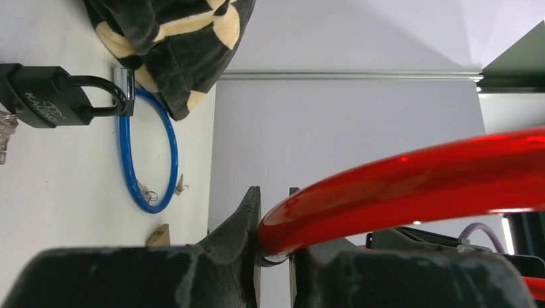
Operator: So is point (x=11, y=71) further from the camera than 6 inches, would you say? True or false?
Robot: True.
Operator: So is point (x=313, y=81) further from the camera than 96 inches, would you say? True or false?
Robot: False.
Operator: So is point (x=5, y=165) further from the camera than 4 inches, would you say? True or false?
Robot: True.
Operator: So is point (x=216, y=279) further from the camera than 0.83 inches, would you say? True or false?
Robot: True.
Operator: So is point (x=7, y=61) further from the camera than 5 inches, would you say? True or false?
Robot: True.
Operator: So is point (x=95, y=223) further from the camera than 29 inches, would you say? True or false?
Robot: False.
